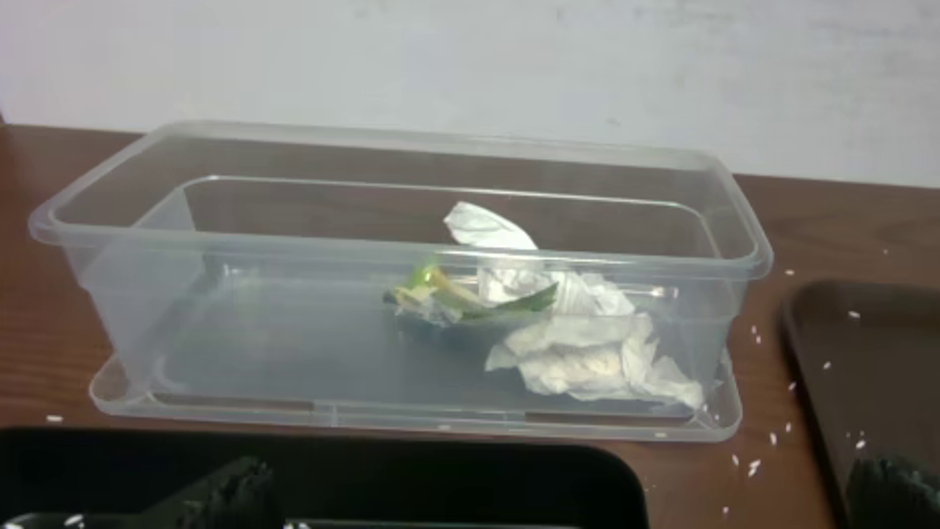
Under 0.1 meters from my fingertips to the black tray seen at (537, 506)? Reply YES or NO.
NO

